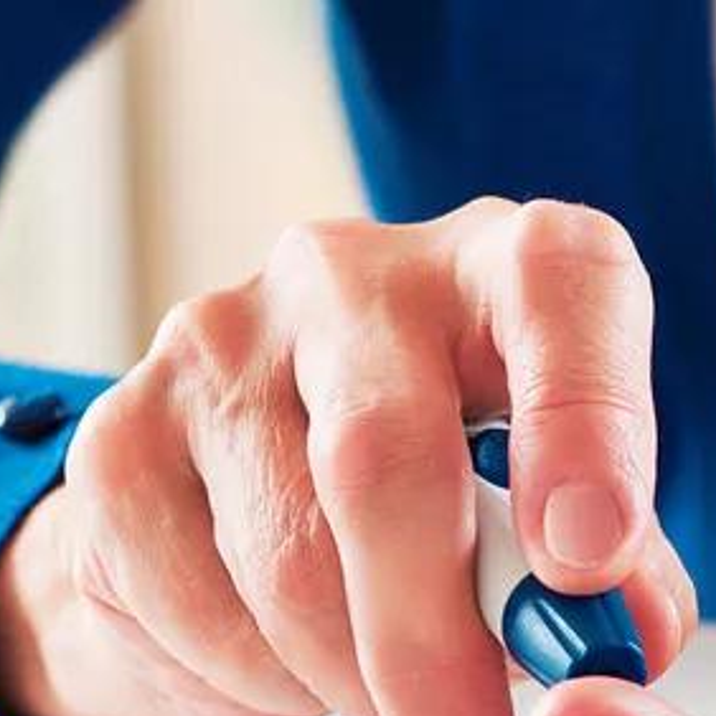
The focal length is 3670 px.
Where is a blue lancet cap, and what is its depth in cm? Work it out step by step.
Pixel: (572, 636)
Edges: (506, 615), (646, 656)
Size in pixels = √((646 − 506)² + (656 − 615)²) = 146 px
Physical size ≈ 2.1 cm
Distance from the camera = focal length × physical size / size in pixels = 3670 × 2.1 / 146 = 52.8 cm
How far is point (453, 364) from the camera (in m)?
0.571
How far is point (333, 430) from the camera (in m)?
0.555
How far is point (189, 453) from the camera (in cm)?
60.0
